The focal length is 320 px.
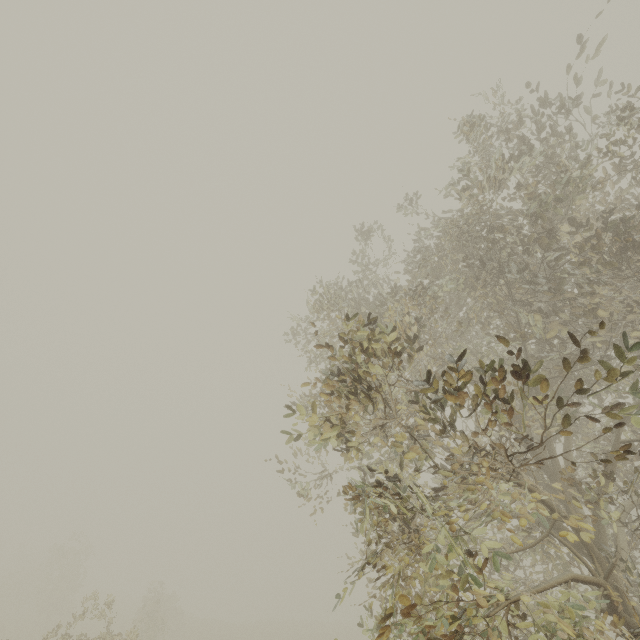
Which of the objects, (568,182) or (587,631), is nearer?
(587,631)

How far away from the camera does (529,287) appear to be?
575 centimetres

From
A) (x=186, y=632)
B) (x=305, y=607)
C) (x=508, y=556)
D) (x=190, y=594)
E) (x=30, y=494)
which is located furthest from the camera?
(x=30, y=494)

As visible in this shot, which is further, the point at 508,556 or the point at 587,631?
the point at 587,631

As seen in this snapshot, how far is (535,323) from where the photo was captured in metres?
5.61

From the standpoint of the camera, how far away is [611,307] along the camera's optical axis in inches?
211

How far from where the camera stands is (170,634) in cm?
2806

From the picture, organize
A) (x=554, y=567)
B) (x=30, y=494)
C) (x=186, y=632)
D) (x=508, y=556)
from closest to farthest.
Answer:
(x=508, y=556), (x=554, y=567), (x=186, y=632), (x=30, y=494)

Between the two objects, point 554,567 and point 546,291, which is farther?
point 554,567

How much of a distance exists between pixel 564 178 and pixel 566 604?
540cm

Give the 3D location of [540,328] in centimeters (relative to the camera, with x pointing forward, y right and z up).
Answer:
(552, 380, -15)

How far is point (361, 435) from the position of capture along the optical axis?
3758 mm

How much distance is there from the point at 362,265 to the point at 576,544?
24.4 ft

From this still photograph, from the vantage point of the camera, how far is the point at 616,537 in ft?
19.5
